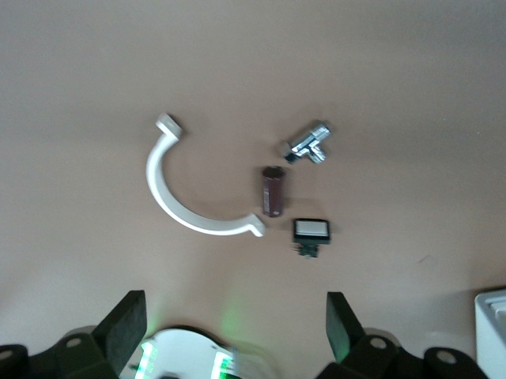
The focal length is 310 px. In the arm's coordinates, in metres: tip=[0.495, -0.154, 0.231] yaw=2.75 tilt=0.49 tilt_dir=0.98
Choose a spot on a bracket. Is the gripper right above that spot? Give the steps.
Bracket: at (176, 208)
Spot straight below the gripper: (266, 138)
Gap right in the picture ~ -0.124 m
Gap up in the picture ~ -0.103 m
Picture right, in the arm's axes = (cos(yaw), sin(yaw)) = (cos(2.75), sin(2.75)) = (-0.924, 0.382)
Picture up, in the arm's axes = (-sin(yaw), cos(yaw)) = (-0.382, -0.924)
Move = gap right * picture right + gap up * picture up = -0.124 * (-0.924, 0.382) + (-0.103) * (-0.382, -0.924) = (0.154, 0.048) m
Target = tip + move = (0.495, -0.154) + (0.154, 0.048) = (0.649, -0.106) m
Length of the move = sqrt(0.154**2 + 0.048**2) = 0.161 m
Lined up (within 0.02 m)? 0.161 >= 0.02, so no
